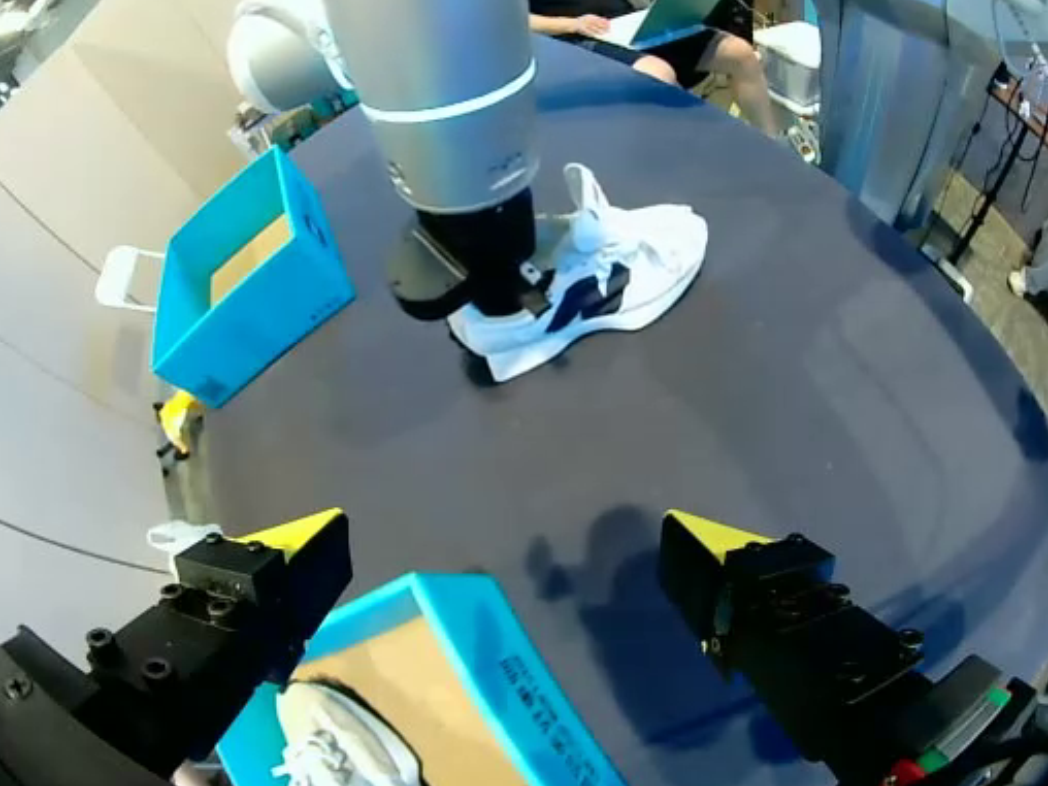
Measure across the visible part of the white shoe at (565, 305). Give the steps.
Physical size ~ 22.0 cm
Opposite edges: (509, 378), (641, 208)
Apparent size = sqrt((641 - 509)**2 + (378 - 208)**2) = 215 px
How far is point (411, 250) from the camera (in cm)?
31.7
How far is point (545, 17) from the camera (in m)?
1.217
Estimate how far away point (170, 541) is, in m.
1.121
